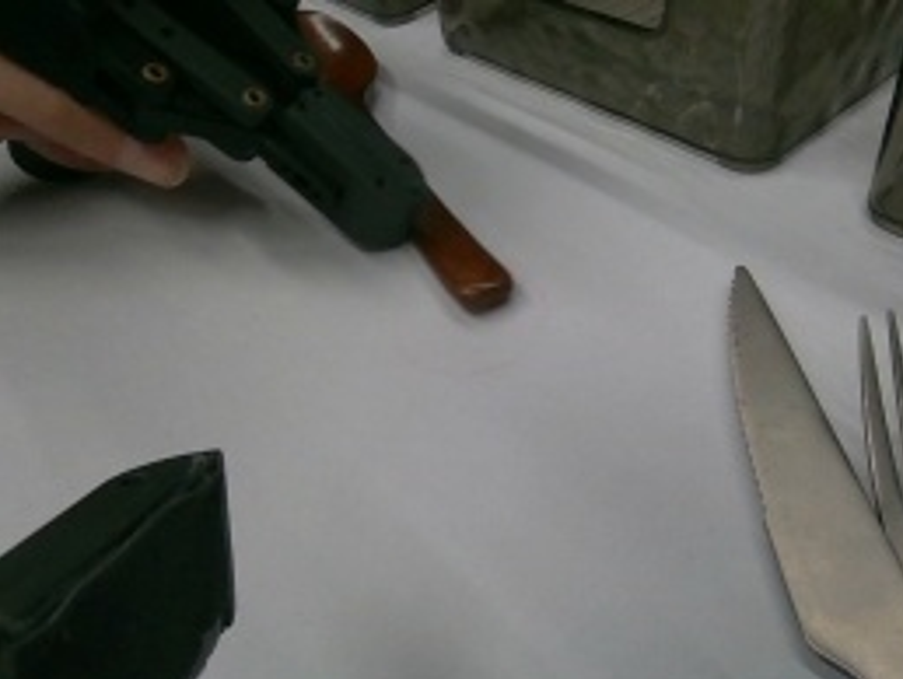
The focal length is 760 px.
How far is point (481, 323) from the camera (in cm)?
19.2
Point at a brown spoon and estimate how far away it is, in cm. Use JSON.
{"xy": [470, 271], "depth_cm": 19.5}
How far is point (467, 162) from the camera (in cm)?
24.0
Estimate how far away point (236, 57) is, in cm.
19.1
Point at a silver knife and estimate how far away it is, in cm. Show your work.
Pixel: (866, 631)
Edges: (795, 602), (891, 552)
Apparent size = sqrt((891 - 795)^2 + (602 - 552)^2) = 108 px
Actual size: about 2.0 cm
Depth = focal length * actual size / apparent size = 760 * 2.0 / 108 = 14.1 cm
